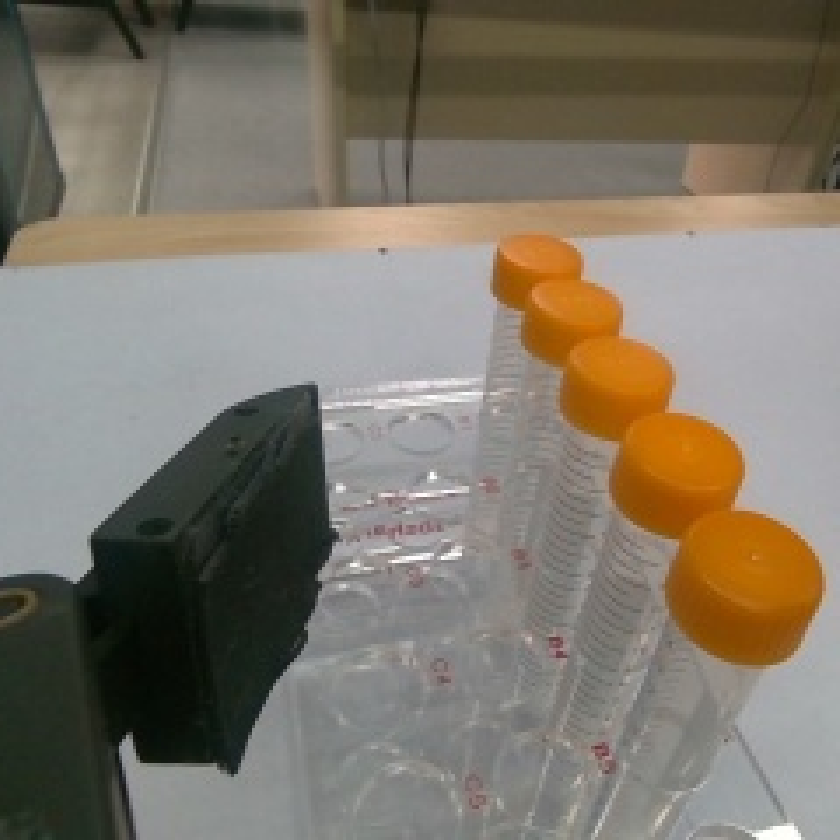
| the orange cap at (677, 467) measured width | 2.0 cm |
